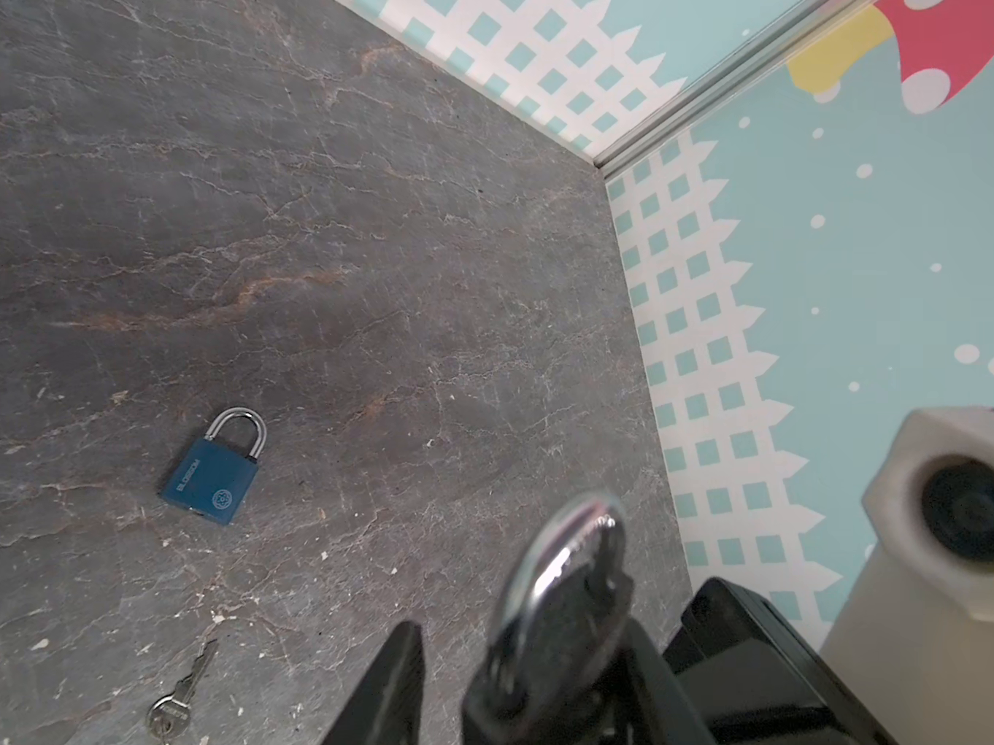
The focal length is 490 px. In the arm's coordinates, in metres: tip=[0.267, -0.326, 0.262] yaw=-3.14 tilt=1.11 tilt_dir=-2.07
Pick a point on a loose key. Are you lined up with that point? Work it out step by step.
Loose key: at (175, 706)
Going straight down, the gripper lands at: (507, 653)
Error right in the picture ≈ 0.008 m (measured in the arm's xy plane; from this camera angle, the point appears left of the landing spot)
Error up in the picture ≈ -0.031 m
Picture right, in the arm's axes = (cos(yaw), sin(yaw)) = (cos(-3.14), sin(-3.14)) = (-1.000, -0.002)
Picture up, in the arm's axes = (-sin(yaw), cos(yaw)) = (0.002, -1.000)
Move = error right × picture right + error up × picture up = 0.008 × (-1.000, -0.002) + (-0.031) × (0.002, -1.000) = (-0.008, 0.031) m
Goal = tip + move = (0.267, -0.326) + (-0.008, 0.031) = (0.259, -0.295) m
Length of the move = √((-0.008)² + 0.031²) = 0.032 m
Lined up (within 0.02 m)? 0.032 ≥ 0.02, so no
